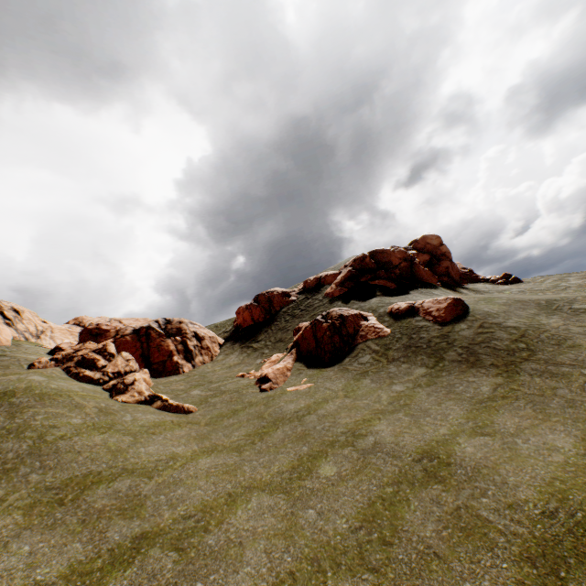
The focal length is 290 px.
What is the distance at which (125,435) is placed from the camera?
40.2ft

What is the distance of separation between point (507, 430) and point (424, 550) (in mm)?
5595

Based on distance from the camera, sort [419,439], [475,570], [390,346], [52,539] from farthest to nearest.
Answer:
[390,346] → [419,439] → [52,539] → [475,570]

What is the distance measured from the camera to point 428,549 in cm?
636

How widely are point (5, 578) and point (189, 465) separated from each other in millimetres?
4671

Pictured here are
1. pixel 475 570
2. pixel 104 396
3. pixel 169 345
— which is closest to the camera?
pixel 475 570

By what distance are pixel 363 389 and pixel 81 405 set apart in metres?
13.6

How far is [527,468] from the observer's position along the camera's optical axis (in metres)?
7.82

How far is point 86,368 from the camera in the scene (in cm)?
1822

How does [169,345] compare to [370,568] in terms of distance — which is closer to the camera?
[370,568]

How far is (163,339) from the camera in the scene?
86.4 ft

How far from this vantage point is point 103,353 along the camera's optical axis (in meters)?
19.3

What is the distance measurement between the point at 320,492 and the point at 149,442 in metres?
7.41

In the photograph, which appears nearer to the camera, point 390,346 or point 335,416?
point 335,416

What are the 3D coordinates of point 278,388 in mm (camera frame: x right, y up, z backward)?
(-861, -5807, -17781)

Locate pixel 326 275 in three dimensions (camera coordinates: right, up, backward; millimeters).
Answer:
(3793, 2026, -33250)

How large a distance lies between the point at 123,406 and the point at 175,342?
12.3 metres

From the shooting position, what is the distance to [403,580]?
19.2 feet

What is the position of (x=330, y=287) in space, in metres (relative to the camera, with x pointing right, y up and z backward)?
(3.91, 0.61, -30.19)

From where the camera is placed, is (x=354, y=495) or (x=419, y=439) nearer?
(x=354, y=495)

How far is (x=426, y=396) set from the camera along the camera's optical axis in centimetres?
1323

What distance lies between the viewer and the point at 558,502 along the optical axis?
6.55m

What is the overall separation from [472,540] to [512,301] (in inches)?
727
